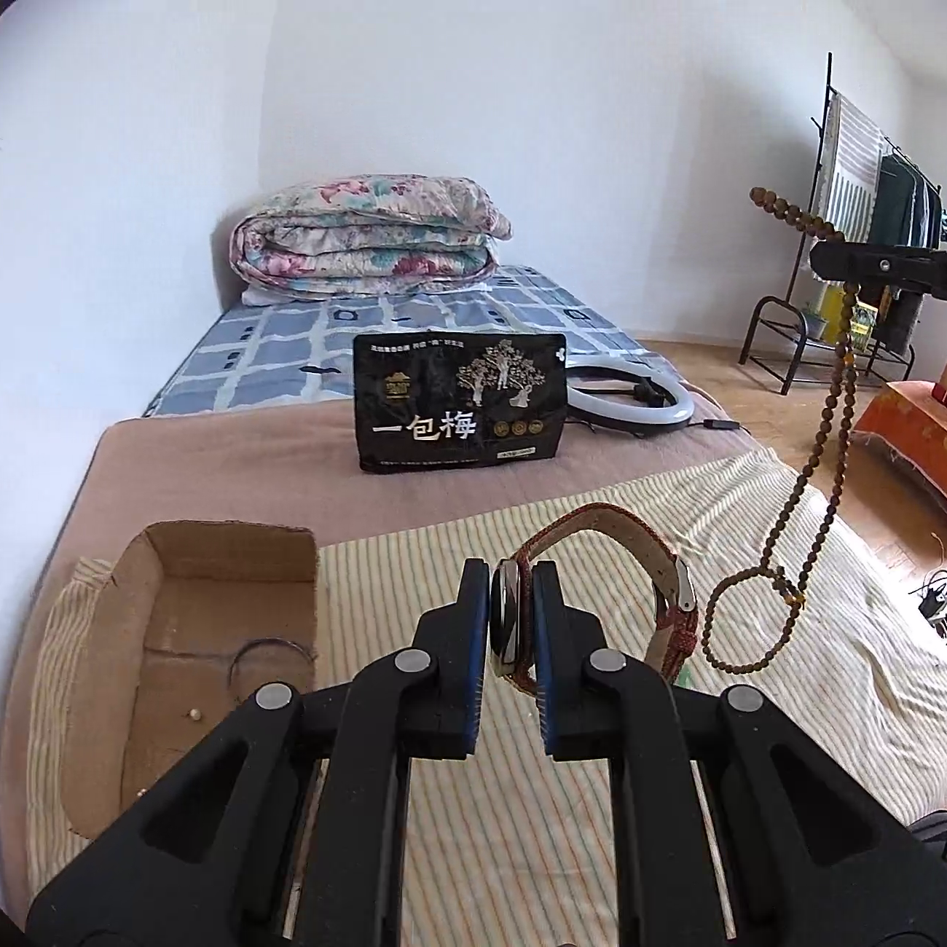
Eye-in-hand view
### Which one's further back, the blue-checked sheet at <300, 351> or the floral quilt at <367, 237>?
floral quilt

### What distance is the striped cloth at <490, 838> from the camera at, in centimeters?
20.1

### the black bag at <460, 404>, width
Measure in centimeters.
15.0

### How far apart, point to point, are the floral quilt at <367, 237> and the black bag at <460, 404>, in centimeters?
79.4

